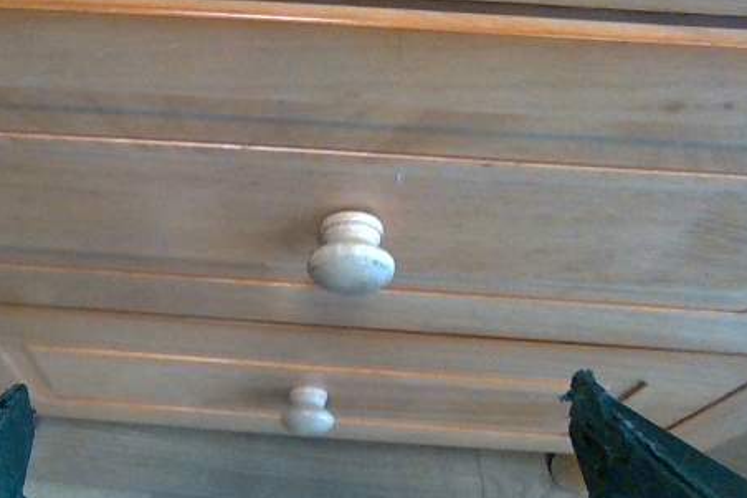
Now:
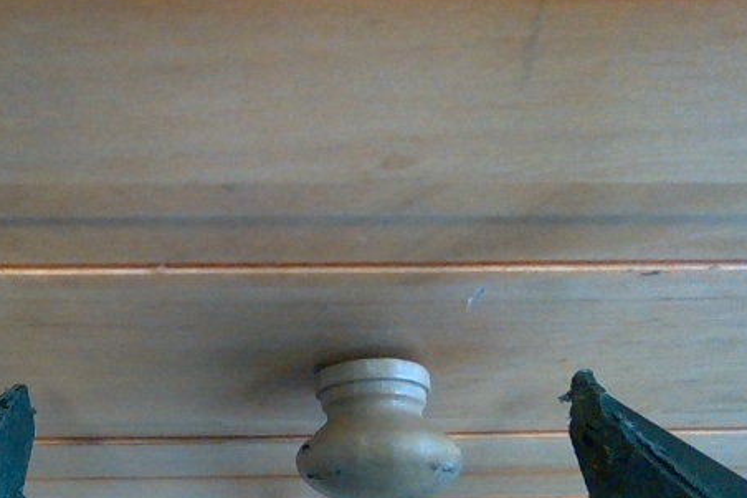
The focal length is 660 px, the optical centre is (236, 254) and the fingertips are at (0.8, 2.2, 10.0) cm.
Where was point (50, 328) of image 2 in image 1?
[185, 180]
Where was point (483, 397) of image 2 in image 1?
[420, 253]
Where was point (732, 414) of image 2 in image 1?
[580, 284]
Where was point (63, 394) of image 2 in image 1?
[182, 231]
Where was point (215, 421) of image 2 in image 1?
[262, 262]
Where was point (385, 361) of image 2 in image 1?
[357, 213]
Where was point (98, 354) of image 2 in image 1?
[207, 201]
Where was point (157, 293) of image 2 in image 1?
[244, 160]
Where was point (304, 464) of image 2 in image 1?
[309, 267]
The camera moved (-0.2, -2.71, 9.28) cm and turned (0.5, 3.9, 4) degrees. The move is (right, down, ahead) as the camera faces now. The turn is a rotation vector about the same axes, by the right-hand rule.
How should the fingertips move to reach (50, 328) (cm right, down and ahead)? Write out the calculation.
Same point in image 1: (185, 180)
Lens distortion: small
With the camera's turn undone = (185, 180) rotated by (-0.5, -3.9, -4) degrees = (135, 191)
Parallax in y = 191 − 328 = -137 px
Pixels from centre = 191 − 254 = -63 px
Depth = (focal length × move down − pixels from centre × move ahead) / parallax = (660 × (-2.71) − (-63) × 9.28) / (-137) = (-1788.6 − (-584.64)) / (-137) = -1203.96 / (-137) = 8.8 cm
Right of the camera = (x − centre x) × depth / focal length = (50 − 236) × 8.8 / 660 = -2.5 cm
Down from the camera = (y − centre y) × depth / focal length = (328 − 254) × 8.8 / 660 = 1.0 cm
Offset = (right, down, depth) − fingertips = (-2.5, 1.0, 8.8) − (0.8, 2.2, 10.0) = (-3.3, -1.2, -1.2) cm
If I closed now, would that point be between the fingertips? maybe
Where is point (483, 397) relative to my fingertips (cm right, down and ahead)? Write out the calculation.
Same point in image 1: (420, 253)
Lens distortion: small
With the camera's turn undone = (420, 253) rotated by (-0.5, -3.9, -4) degrees = (372, 248)
Parallax in y = 248 − 397 = -149 px
Pixels from centre = 248 − 254 = -6 px
Depth = (focal length × move down − pixels from centre × move ahead) / parallax = (660 × (-2.71) − (-6) × 9.28) / (-149) = (-1788.6 − (-55.68)) / (-149) = -1732.92 / (-149) = 11.6 cm
Right of the camera = (x − centre x) × depth / focal length = (483 − 236) × 11.6 / 660 = 4.3 cm
Down from the camera = (y − centre y) × depth / focal length = (397 − 254) × 11.6 / 660 = 2.5 cm
Offset = (right, down, depth) − fingertips = (4.3, 2.5, 11.6) − (0.8, 2.2, 10.0) = (3.5, 0.3, 1.6) cm
If I closed now, would that point be between the fingertips? maybe
